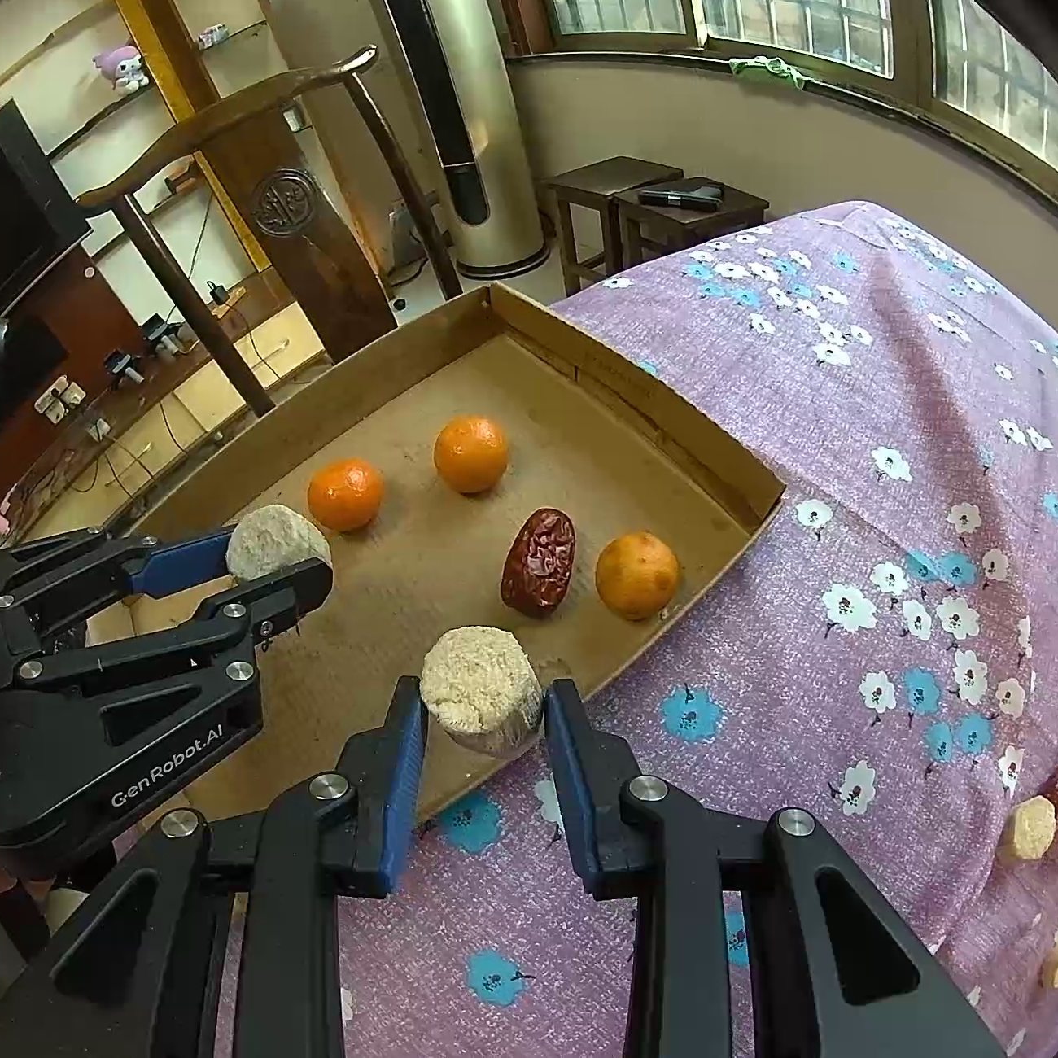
- Does the wrinkled dark red date at (539, 560) measure wider than 0.5 inches across?
- yep
- Please estimate the real-world length of the wrinkled dark red date at (539, 560), taking its longest visible dimension. In inches, please.
- 1.7 inches
- Estimate the real-world distance between the wrinkled dark red date at (539, 560) and the cardboard box at (608, 446). In inches, please.
- 3.3 inches
- Depth comparison between the floral purple cloth and the cardboard box: which is farther?
- the cardboard box
- How far does the wrinkled dark red date at (539, 560) lie from the point of view of this shot? In inches, please.
- 7.5 inches
